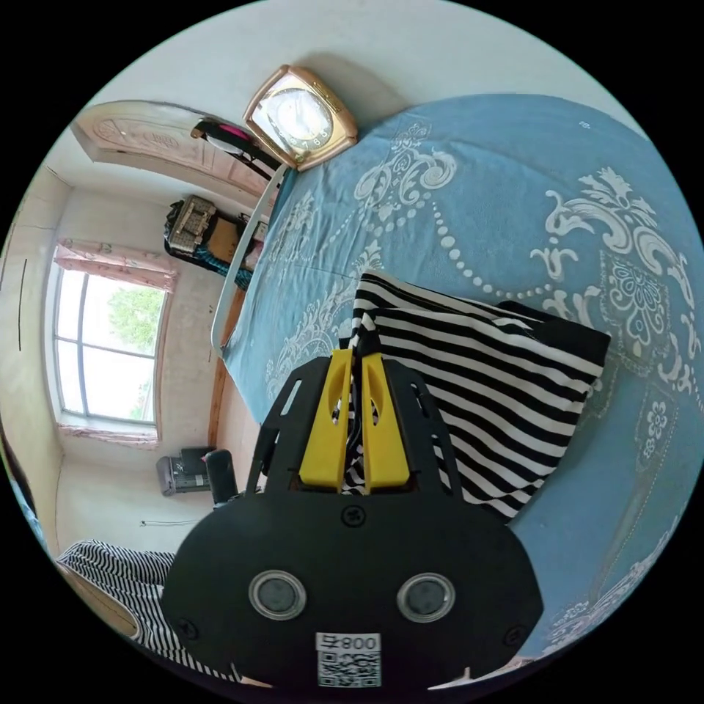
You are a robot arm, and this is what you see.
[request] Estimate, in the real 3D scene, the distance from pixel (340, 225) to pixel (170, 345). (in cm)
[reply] 326.6
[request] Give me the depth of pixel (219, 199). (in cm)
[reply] 134.0
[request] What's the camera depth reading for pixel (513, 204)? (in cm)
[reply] 17.9
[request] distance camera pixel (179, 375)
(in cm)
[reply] 252.4
